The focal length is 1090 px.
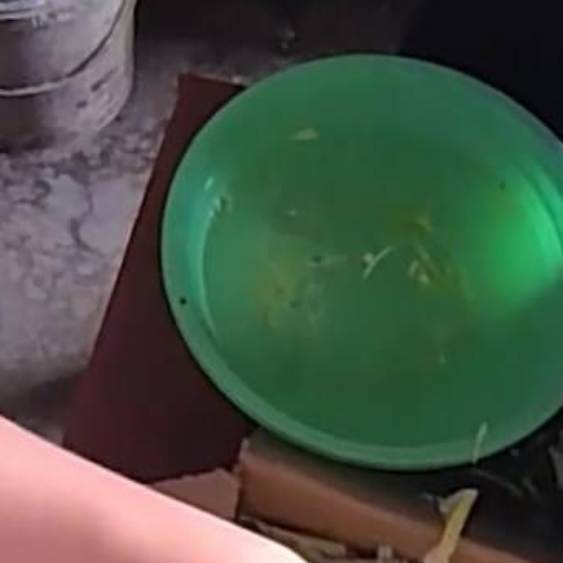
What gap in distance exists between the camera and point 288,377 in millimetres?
654

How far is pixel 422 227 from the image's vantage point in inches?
26.30

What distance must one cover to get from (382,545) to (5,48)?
2.707 feet

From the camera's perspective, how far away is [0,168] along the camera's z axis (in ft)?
4.635

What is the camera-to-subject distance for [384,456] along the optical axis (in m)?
0.551

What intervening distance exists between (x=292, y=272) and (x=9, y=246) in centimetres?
81.1

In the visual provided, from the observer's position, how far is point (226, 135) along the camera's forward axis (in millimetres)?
632

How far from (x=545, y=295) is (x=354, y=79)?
0.162 metres

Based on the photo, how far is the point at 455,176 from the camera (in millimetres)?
679

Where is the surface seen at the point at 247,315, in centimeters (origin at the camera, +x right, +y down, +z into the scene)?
(-2.1, 2.0, 65.7)

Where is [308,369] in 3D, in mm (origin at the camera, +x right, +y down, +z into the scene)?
(15, 51, 654)

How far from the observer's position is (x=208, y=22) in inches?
54.63

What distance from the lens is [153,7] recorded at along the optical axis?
53.99 inches

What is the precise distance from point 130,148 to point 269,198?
0.845 metres

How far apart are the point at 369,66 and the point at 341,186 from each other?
84 millimetres

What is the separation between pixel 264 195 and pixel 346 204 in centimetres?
5.6

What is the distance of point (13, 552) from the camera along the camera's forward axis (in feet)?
1.129

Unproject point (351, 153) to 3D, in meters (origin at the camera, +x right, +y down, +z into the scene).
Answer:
(0.043, -0.080, 0.682)
